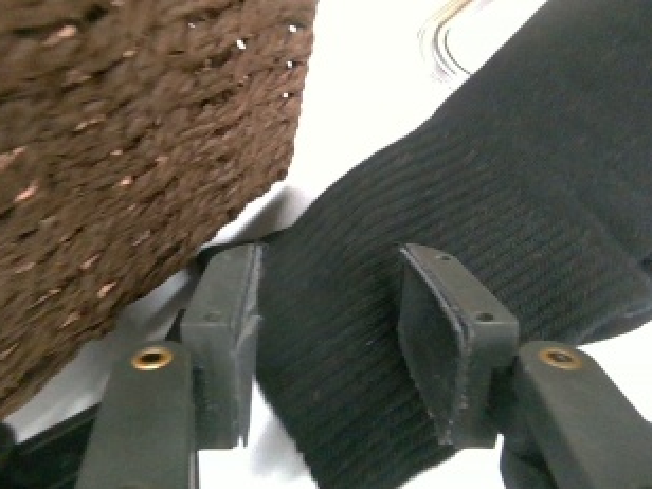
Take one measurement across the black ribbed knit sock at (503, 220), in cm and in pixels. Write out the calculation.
Physical size: about 7.8 cm
Opposite edges: (423, 126), (603, 337)
Size in the image = sqrt((603 - 423)^2 + (337 - 126)^2) = 277 px
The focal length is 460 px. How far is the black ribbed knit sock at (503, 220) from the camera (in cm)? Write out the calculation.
Depth = focal length * physical size / size in the image = 460 * 7.8 / 277 = 13.0 cm
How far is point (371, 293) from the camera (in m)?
0.103
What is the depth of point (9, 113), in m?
0.063
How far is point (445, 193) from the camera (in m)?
0.120
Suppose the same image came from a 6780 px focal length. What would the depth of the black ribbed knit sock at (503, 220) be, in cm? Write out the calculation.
Depth = focal length * physical size / size in the image = 6780 * 7.8 / 277 = 190.9 cm
